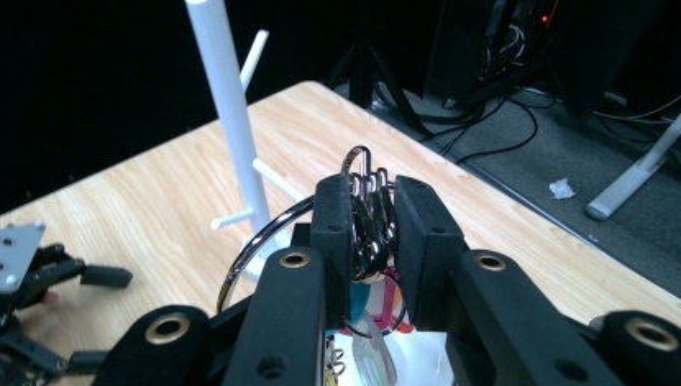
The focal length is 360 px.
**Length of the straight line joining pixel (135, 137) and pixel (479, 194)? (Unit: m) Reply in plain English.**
The 3D distance between pixel (135, 137) and pixel (479, 194) comes to 0.946 meters.

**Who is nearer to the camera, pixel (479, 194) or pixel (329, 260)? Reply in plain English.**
Of pixel (479, 194) and pixel (329, 260), the one in front from the camera's view is pixel (329, 260).

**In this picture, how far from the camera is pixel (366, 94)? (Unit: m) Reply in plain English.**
Pixel (366, 94) has a depth from the camera of 1.538 meters.

